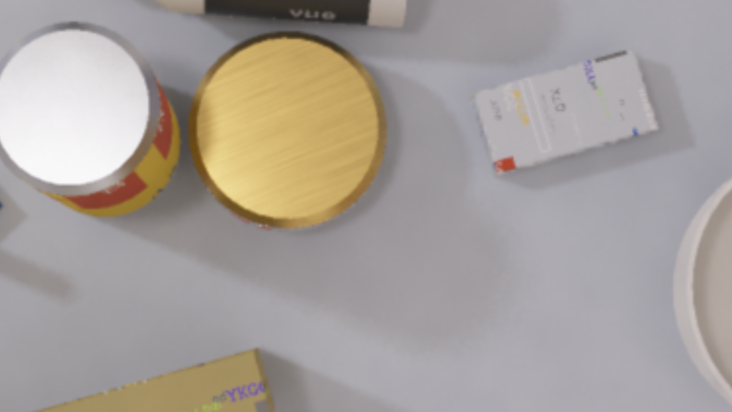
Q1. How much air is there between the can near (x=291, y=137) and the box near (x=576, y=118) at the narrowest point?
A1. about 1.6 inches

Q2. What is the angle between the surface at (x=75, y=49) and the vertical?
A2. about 90°

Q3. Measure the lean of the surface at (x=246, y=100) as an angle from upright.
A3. about 90°

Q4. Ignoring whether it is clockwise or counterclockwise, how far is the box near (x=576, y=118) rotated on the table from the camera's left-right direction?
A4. about 16°

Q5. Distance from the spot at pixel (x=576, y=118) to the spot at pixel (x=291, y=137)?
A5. about 5.0 inches

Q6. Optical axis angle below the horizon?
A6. about 85°

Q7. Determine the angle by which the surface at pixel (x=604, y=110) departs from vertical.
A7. about 90°

